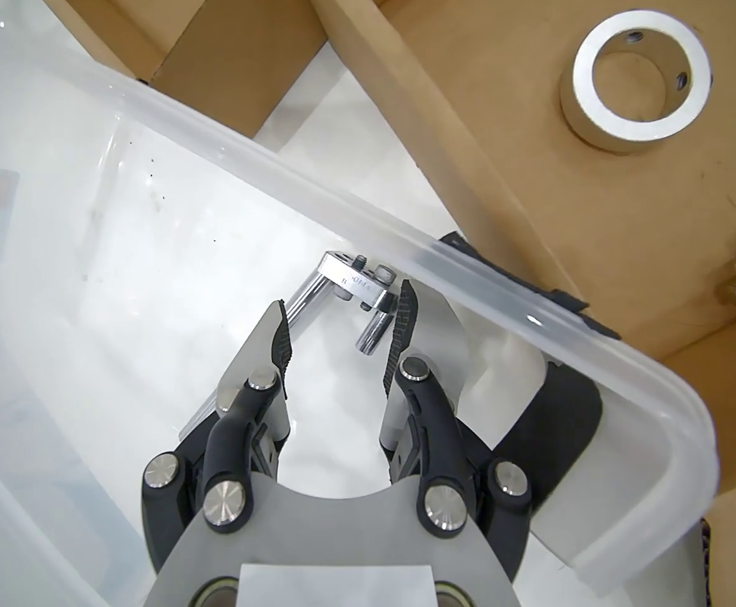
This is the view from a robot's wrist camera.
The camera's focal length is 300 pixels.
**Judging from the image, how far is the spot at pixel (330, 14) from the spot at pixel (163, 515)?
[1] 2.8 inches [2] 6.2 inches**
[2]

**Judging from the image, how far is the spot at pixel (370, 368) from the spot at pixel (435, 403)?
[1] 3.5 inches [2] 5.1 inches**
[1]

**Judging from the image, how far is the spot at pixel (452, 451) from the spot at pixel (85, 36)?
[1] 7.6 inches [2] 34.2 inches [3] 16.1 inches**
[1]

